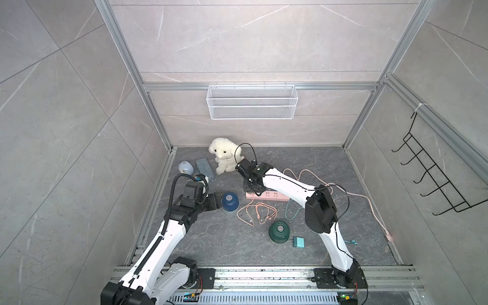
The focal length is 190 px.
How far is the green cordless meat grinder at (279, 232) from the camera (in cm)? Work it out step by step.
Actual size ≈ 9.1 cm
Endpoints: (279, 220), (279, 243)
Apparent size = 243 − 220 = 23 px
Depth = focal length × actual size ÷ apparent size = 190 × 9.1 ÷ 23 = 75.2 cm
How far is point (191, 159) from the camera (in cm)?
117.2
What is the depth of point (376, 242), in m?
0.847
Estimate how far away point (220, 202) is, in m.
0.741
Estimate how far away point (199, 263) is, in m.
0.797
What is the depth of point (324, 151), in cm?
121.1
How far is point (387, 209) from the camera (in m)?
0.918
